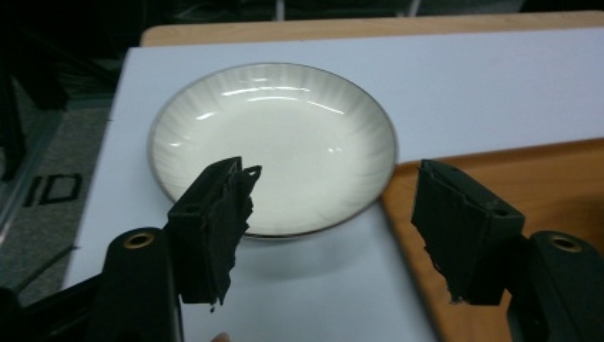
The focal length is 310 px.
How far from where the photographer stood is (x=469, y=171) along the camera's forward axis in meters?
0.255

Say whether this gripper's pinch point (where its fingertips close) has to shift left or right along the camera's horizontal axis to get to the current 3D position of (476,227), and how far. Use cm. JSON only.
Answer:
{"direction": "right", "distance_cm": 3.2}

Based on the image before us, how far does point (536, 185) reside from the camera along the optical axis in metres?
0.250

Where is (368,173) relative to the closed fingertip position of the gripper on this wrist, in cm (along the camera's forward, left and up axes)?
(12.1, -4.0, 0.1)

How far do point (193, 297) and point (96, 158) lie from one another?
3.891 ft

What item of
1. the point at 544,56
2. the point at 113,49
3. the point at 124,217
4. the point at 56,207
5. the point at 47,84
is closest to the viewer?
the point at 124,217

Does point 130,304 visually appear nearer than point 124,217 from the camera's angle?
Yes

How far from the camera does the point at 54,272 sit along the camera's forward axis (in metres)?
0.796

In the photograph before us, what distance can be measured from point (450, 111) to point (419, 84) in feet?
0.161

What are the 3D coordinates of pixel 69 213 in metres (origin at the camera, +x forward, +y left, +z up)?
(0.910, 0.692, -0.124)

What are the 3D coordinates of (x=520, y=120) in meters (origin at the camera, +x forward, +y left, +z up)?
(0.309, -0.220, 0.051)

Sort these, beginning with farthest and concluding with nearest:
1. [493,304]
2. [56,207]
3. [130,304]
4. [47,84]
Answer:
[47,84] → [56,207] → [493,304] → [130,304]

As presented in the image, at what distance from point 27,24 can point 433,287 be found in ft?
4.652

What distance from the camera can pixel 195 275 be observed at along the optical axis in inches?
2.91

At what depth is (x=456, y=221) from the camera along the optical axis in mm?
81

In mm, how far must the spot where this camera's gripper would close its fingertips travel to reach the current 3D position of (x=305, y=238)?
110

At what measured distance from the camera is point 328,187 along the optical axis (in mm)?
231

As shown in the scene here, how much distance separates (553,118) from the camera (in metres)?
0.313

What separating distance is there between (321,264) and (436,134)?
170 mm

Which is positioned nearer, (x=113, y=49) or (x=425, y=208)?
(x=425, y=208)

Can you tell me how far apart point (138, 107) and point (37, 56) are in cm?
116.2

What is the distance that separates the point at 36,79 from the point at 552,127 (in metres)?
1.454

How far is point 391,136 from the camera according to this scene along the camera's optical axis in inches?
9.32

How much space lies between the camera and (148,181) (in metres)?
0.235

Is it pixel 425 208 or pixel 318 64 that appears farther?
pixel 318 64

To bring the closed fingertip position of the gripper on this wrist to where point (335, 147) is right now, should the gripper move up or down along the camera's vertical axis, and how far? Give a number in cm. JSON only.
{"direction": "up", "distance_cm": 2.2}

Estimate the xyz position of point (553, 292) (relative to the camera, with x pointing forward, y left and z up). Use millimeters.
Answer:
(55, -45, -22)
